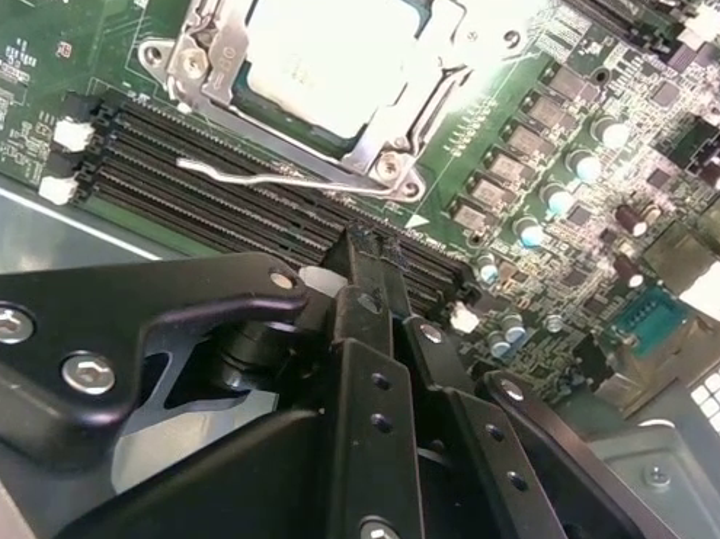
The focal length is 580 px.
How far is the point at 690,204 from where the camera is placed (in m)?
0.211

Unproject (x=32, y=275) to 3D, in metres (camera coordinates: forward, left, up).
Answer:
(0.077, 0.045, -0.001)

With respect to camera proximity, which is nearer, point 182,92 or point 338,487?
point 338,487

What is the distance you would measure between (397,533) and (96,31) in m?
0.171

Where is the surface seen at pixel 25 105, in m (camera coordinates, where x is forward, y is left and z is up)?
(0.183, 0.109, 0.054)

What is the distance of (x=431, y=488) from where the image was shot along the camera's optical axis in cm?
8.5

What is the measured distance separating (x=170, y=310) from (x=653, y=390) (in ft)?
0.646

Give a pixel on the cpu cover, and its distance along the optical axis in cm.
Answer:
(424, 106), 18.4 cm

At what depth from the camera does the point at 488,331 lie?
0.237 meters

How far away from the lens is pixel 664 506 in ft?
0.589

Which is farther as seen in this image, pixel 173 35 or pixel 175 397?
pixel 173 35

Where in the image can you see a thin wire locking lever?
[277, 179]

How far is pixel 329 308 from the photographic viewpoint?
12.2 centimetres

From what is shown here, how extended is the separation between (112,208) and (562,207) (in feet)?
0.510

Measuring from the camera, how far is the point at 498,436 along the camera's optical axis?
0.095m

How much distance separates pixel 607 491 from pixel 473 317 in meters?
0.117

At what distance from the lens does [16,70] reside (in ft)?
0.580

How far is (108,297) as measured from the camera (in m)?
0.081

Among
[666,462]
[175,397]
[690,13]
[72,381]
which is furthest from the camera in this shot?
[666,462]
